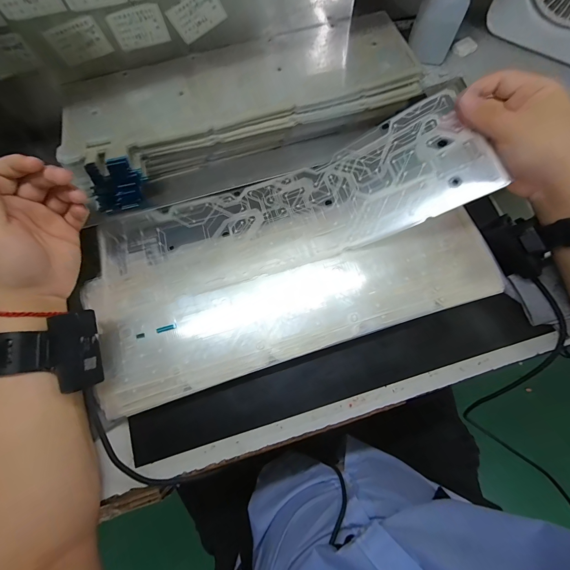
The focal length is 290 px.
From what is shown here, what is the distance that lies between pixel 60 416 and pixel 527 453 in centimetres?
65.6

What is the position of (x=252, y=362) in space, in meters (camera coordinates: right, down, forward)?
(-0.033, 0.079, 0.293)

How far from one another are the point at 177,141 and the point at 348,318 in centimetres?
28.6

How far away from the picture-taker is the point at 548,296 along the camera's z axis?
0.321 m

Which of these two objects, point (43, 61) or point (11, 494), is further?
point (43, 61)

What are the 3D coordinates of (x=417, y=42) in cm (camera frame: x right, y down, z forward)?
(19.5, -35.9, 42.4)

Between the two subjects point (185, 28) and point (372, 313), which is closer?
point (372, 313)

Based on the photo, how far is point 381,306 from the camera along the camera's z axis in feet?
1.000

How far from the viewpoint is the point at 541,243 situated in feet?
0.968

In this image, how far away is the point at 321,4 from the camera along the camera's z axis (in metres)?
0.359

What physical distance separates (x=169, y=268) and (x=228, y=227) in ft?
0.269

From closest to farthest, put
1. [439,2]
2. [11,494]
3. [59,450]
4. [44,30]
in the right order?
[11,494] < [59,450] < [44,30] < [439,2]

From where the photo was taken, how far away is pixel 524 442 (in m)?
0.475

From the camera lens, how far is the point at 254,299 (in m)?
0.311

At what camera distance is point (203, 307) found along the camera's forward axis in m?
0.310

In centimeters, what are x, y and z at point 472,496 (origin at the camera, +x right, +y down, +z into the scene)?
(30.6, 34.7, 47.0)

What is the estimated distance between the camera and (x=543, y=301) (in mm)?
321

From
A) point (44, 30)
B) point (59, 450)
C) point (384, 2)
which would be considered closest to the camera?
point (59, 450)

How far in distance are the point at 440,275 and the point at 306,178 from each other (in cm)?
18.9

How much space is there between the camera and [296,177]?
13.79 inches

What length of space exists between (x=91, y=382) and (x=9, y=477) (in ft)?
0.281

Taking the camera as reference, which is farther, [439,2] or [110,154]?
[439,2]

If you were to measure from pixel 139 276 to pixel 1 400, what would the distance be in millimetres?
152
